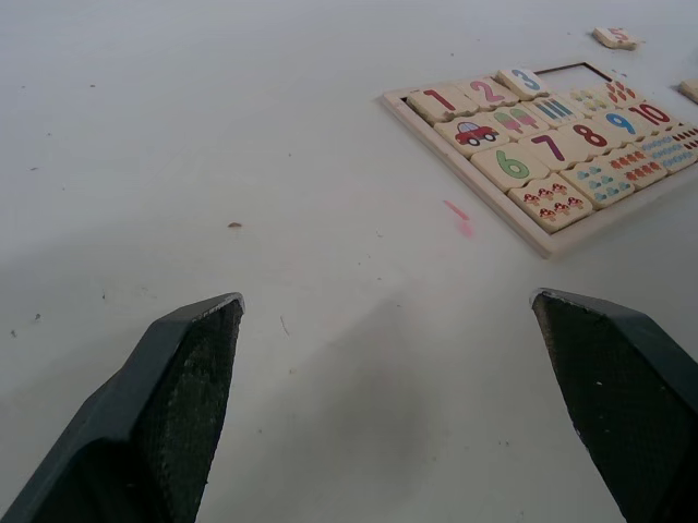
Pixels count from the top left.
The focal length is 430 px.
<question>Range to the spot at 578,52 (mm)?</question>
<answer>I'd estimate 341 mm.</answer>
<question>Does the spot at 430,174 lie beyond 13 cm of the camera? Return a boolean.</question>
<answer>True</answer>
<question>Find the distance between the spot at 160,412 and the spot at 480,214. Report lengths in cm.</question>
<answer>Around 16.5 cm, point to point.</answer>
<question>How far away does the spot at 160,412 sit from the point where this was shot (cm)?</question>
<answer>About 6.0 cm.</answer>
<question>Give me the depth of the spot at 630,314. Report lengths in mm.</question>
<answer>Around 76 mm.</answer>
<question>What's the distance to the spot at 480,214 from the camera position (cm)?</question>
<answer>The depth is 19.4 cm.</answer>
